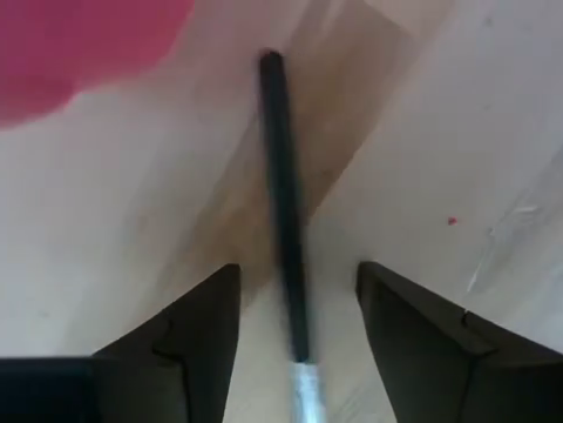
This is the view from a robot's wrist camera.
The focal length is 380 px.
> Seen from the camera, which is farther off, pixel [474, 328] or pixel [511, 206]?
pixel [511, 206]
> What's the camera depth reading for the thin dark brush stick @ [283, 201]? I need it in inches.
3.7
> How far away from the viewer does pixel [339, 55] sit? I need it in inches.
3.3
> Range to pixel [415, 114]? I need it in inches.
3.4
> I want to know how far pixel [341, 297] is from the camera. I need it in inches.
4.0
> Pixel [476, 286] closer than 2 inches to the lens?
No.
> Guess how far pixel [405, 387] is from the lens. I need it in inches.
3.2
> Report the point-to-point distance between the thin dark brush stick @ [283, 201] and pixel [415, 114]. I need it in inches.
1.4
